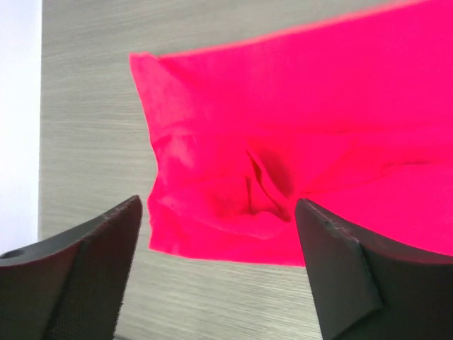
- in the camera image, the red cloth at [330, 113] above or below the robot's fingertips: above
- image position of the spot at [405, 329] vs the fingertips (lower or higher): lower
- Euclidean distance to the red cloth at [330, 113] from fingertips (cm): 14.9
